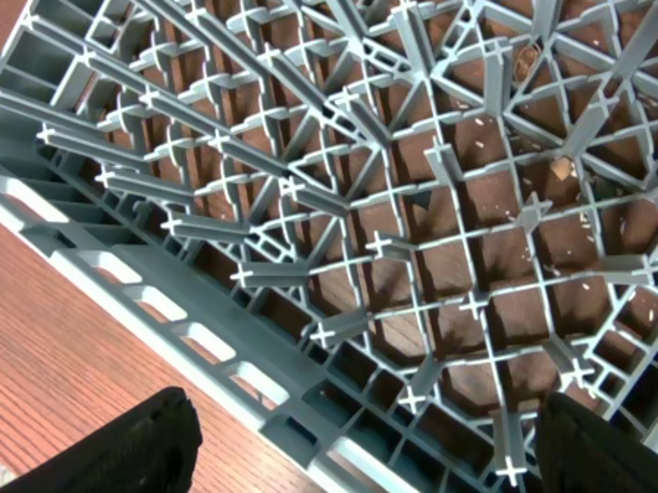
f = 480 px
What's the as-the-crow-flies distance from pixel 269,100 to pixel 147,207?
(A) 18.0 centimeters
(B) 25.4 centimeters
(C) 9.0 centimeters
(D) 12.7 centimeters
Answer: D
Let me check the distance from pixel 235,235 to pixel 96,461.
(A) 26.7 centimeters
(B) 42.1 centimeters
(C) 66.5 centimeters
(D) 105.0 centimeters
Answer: A
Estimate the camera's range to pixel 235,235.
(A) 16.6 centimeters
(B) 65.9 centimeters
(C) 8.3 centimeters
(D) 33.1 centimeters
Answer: D
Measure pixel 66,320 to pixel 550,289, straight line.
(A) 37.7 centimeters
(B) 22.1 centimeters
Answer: A
